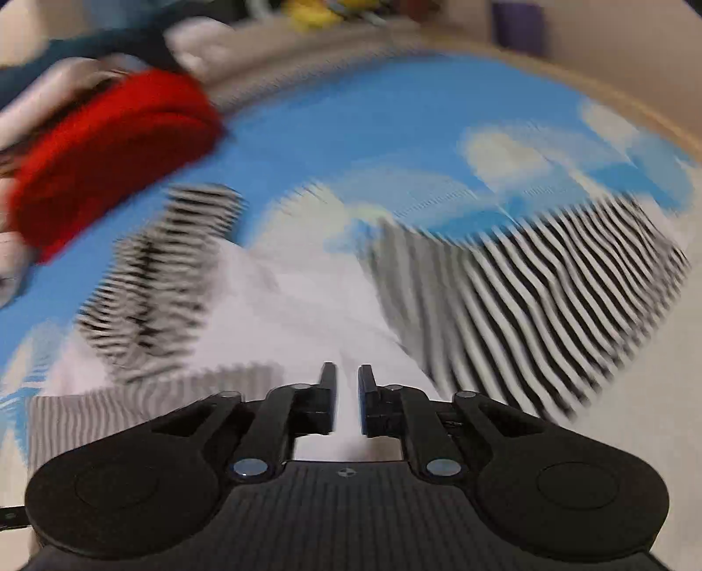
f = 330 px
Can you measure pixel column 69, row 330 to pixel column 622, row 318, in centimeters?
Somewhere around 70.4 centimetres.

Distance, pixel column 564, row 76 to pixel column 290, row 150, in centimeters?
Best guess: 68.8 centimetres.

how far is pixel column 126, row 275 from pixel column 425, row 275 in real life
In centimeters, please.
39.9 centimetres

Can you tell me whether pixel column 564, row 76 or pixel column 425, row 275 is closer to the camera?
It's pixel column 425, row 275.

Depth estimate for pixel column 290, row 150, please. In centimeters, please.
About 54.5 centimetres from the camera.

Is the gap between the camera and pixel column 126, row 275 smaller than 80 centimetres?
Yep

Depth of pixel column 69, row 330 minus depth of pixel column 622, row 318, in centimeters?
16.3 centimetres more distance.

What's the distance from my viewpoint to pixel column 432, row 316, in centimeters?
Somewhere near 26.3 centimetres.

